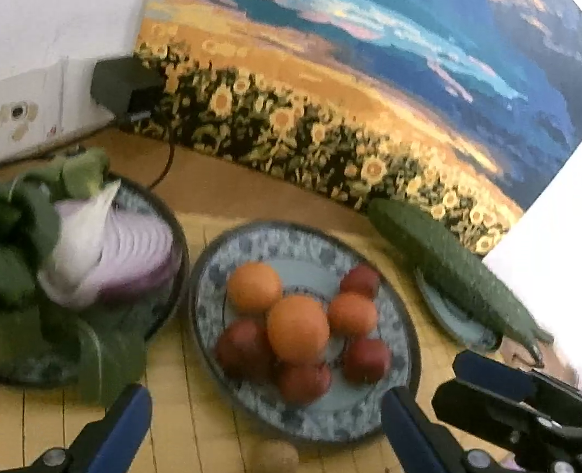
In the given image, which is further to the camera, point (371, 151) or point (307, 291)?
point (371, 151)

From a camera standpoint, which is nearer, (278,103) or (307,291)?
(307,291)

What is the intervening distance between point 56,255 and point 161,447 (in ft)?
0.357

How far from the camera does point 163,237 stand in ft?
0.543

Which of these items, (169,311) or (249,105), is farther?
(249,105)

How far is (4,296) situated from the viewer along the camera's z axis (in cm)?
9.1

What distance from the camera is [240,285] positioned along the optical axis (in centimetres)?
19.2

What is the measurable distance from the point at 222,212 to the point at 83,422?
20.2cm

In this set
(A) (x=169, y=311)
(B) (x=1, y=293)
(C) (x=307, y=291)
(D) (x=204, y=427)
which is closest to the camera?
(B) (x=1, y=293)

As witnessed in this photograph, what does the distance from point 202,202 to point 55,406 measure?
0.668ft

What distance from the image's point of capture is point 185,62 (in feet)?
0.916

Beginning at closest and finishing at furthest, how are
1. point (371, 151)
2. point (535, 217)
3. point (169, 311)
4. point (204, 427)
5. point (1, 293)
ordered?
point (1, 293) → point (204, 427) → point (169, 311) → point (371, 151) → point (535, 217)

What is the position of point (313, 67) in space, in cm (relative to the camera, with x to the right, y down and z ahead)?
(2.4, -16.1, 28.5)

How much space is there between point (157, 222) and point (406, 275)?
253 mm

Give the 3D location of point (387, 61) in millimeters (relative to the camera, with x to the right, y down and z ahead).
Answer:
(93, -170, 275)

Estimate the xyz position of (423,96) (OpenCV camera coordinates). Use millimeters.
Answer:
(131, -145, 293)

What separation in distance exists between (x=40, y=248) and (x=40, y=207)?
19mm

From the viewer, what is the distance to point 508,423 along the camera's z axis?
0.087 m

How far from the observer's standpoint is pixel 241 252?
9.31 inches

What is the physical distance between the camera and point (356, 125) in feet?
1.050

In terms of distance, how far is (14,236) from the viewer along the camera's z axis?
0.104m

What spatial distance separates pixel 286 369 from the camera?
16.7 cm

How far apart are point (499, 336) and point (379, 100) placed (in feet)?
0.927
